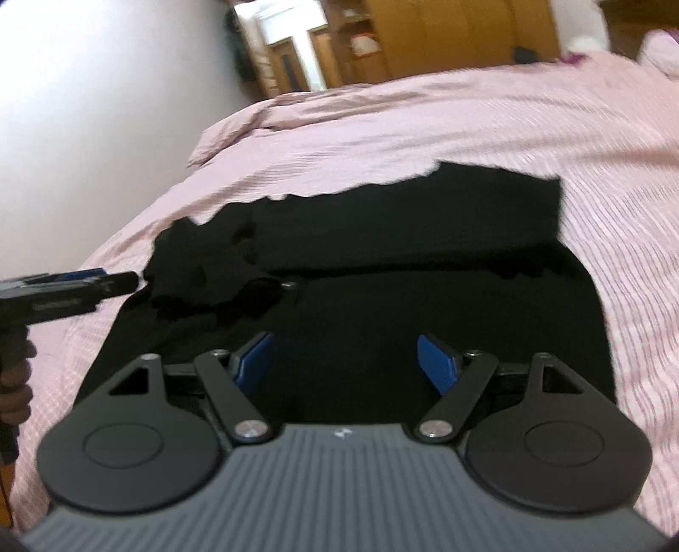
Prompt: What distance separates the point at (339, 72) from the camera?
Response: Roughly 2.83 m.

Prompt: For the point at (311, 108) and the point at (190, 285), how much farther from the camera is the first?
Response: Roughly 0.72 m.

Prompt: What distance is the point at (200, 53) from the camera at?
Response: Roughly 2.12 m.

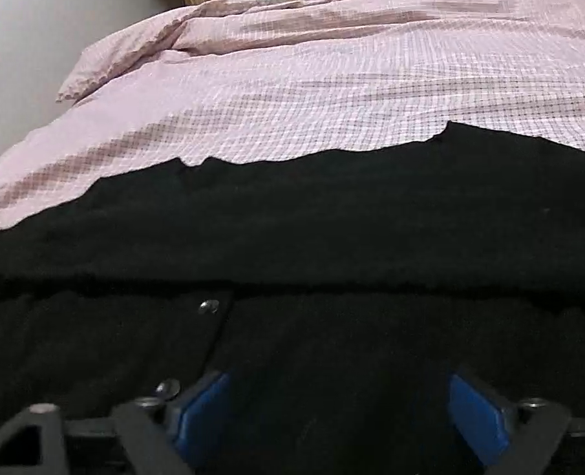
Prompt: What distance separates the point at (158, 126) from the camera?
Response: Roughly 0.54 m.

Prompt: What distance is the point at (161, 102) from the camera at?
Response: Roughly 0.71 m.

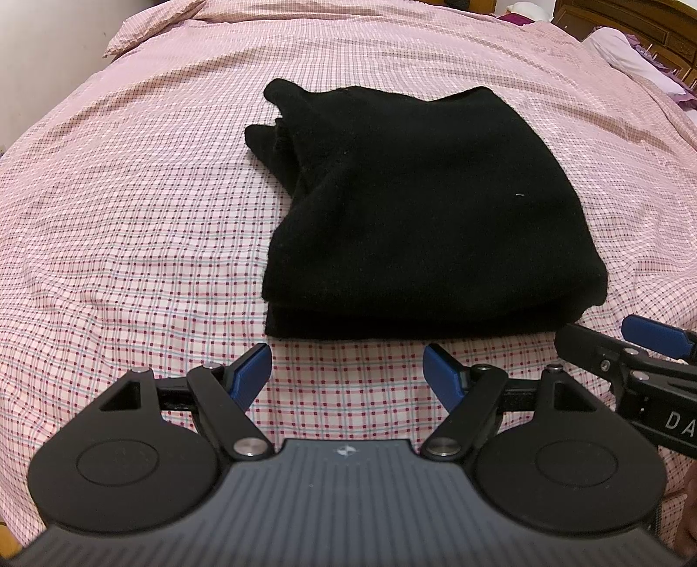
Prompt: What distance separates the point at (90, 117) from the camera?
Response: Roughly 0.33 m.

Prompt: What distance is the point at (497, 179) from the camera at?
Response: Roughly 0.19 m.

